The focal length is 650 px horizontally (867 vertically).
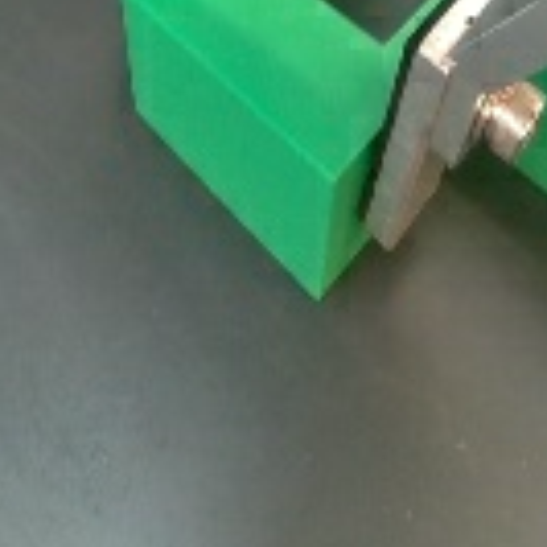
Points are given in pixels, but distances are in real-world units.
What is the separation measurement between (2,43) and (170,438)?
0.331ft

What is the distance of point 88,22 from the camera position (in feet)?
0.572

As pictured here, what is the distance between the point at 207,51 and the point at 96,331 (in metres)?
0.049

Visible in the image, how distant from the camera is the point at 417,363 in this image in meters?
0.135

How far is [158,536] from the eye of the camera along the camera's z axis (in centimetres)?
11.7

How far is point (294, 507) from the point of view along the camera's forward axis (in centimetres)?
12.1

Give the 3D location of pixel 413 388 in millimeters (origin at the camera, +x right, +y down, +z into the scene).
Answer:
(27, 17, 133)

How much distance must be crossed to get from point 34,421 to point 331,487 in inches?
2.26

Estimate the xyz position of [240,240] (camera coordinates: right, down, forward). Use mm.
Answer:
(-8, -6, 145)

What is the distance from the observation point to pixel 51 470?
12.1cm

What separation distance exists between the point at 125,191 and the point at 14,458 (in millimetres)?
52

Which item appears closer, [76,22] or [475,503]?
[475,503]

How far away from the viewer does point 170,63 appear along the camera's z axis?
0.442ft

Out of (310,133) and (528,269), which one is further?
(528,269)

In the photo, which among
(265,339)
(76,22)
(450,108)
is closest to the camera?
(450,108)

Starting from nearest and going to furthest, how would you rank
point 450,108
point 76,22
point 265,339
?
point 450,108, point 265,339, point 76,22

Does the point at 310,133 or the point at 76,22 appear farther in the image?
the point at 76,22

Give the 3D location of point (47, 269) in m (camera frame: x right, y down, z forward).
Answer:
(-0.050, -0.001, 0.139)

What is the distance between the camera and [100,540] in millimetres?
116

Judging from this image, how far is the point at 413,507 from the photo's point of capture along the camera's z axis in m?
0.123

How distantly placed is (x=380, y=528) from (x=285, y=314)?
3.6 cm

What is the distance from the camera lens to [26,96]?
0.161 meters
